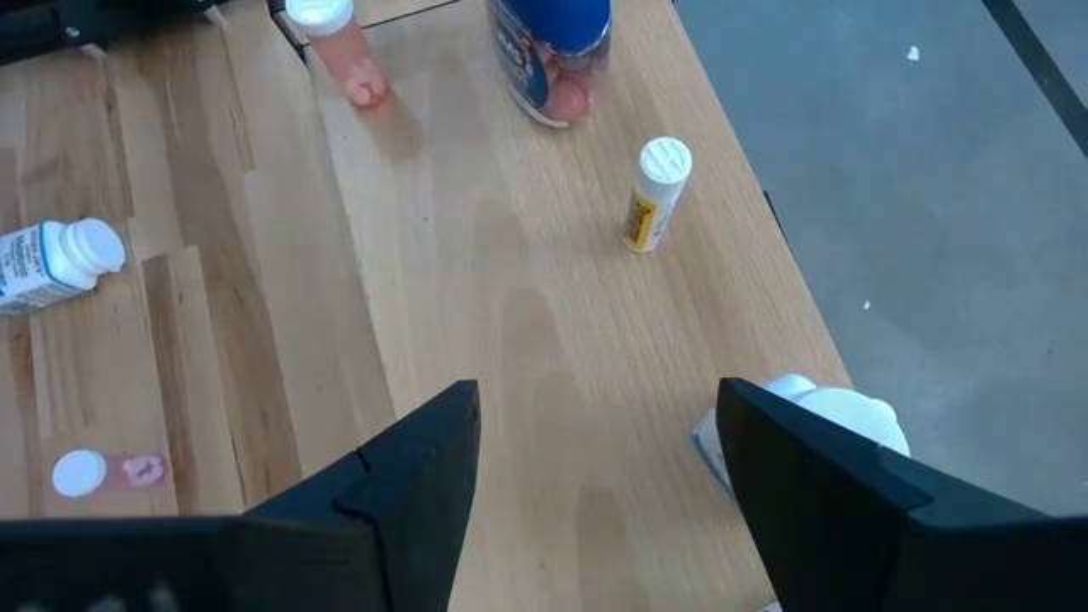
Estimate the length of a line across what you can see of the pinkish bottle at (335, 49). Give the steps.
Physical size ≈ 2.2 cm
Edges: (322, 60), (360, 32)
Apparent size = √((360 − 322)² + (60 − 32)²) = 47 px
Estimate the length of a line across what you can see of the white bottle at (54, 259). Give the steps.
Physical size ≈ 5.3 cm
Edges: (43, 224), (67, 296)
Apparent size = √((67 − 43)² + (296 − 224)²) = 76 px
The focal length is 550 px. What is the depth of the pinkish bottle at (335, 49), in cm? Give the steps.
Distance = focal length × physical size / apparent size = 550 × 2.2 / 47 = 25.7 cm
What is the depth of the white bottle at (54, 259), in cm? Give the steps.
Distance = focal length × physical size / apparent size = 550 × 5.3 / 76 = 38.4 cm
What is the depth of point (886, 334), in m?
1.244
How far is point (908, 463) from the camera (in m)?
0.069
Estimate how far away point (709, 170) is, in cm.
26.6
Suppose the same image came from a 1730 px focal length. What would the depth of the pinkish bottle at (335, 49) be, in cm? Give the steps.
Distance = focal length × physical size / apparent size = 1730 × 2.2 / 47 = 81.0 cm
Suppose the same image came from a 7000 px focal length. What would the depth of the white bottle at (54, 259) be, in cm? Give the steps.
Distance = focal length × physical size / apparent size = 7000 × 5.3 / 76 = 488.2 cm
